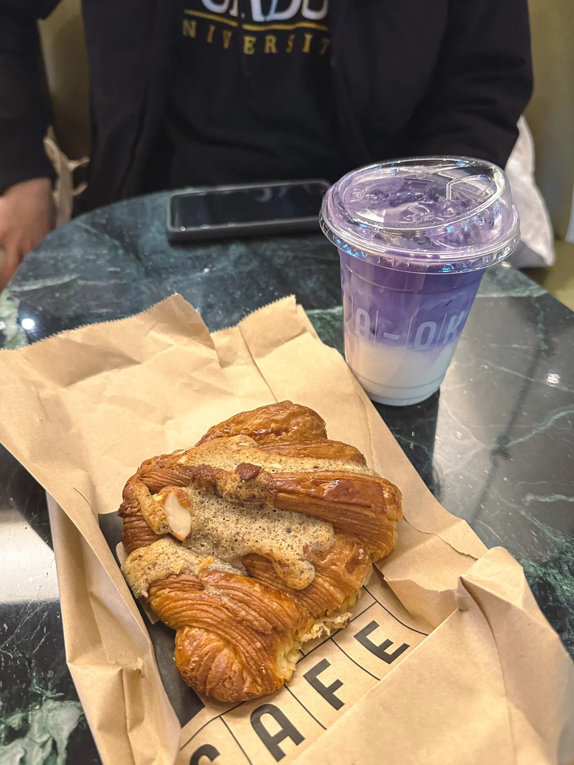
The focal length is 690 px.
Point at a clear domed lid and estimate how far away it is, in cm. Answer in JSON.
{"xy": [423, 213], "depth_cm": 35.6}
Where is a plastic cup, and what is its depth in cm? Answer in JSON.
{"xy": [415, 265], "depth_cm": 34.4}
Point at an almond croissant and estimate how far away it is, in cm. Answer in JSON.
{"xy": [255, 543], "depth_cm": 32.3}
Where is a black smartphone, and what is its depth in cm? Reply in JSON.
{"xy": [245, 210], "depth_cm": 57.3}
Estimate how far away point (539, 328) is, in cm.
48.0
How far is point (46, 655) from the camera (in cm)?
31.3
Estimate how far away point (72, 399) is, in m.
0.395
